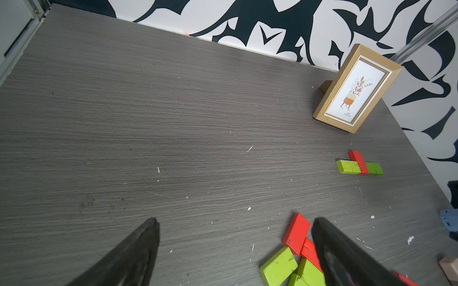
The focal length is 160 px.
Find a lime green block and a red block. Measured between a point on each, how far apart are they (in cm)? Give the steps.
Lime green block: at (347, 167), depth ≈ 40.9 cm
Red block: at (299, 225), depth ≈ 29.9 cm
Gap across the image ≈ 18.7 cm
Depth gap = 40.9 − 29.9 = 11.0 cm
Distance = √(gap across the image² + depth gap²) = √(18.7² + 11.0²) = 21.7 cm
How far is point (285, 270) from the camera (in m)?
0.257
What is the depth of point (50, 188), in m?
0.225
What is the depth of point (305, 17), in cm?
52.2
